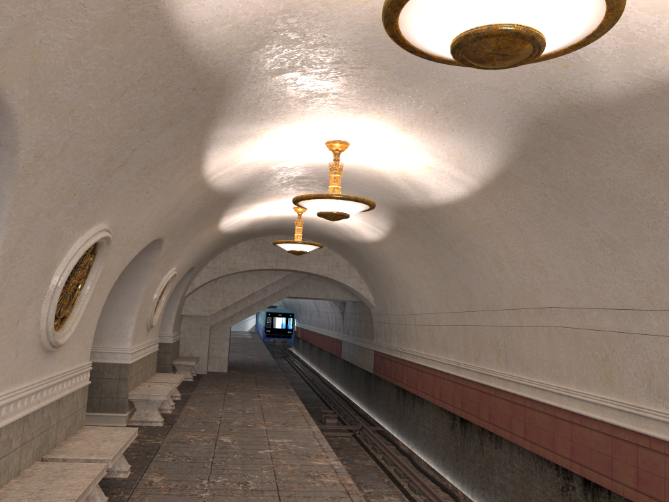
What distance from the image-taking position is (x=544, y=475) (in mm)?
7910

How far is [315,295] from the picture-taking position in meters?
19.4

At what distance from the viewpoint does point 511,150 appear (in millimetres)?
6057

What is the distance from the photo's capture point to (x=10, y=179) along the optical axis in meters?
3.52

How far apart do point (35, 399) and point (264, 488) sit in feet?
8.79

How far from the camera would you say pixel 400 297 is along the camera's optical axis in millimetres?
14237

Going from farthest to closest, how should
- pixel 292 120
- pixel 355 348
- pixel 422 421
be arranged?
pixel 355 348, pixel 422 421, pixel 292 120

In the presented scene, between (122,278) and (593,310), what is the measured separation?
6.78 meters

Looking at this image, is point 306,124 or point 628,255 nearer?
point 628,255

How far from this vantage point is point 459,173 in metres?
7.29

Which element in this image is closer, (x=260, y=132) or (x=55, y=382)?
(x=55, y=382)

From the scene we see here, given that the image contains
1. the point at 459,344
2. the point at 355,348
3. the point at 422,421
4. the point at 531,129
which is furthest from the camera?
the point at 355,348

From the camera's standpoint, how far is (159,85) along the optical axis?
4.16 meters

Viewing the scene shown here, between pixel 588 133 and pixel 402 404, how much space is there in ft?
35.8

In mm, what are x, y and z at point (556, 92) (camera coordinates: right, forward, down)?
(1718, 4799, -1223)

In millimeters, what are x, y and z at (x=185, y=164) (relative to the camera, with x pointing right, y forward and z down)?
(-1535, 6355, -889)

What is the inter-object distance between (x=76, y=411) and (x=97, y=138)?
3.75 metres

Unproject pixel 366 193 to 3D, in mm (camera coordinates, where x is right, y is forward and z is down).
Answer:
(514, 9927, -928)

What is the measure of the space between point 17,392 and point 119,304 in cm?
508

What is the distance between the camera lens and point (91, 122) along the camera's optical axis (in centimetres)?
388

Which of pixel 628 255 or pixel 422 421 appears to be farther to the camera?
pixel 422 421

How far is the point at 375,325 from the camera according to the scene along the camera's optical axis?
1768 cm

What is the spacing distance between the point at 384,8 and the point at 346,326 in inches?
812
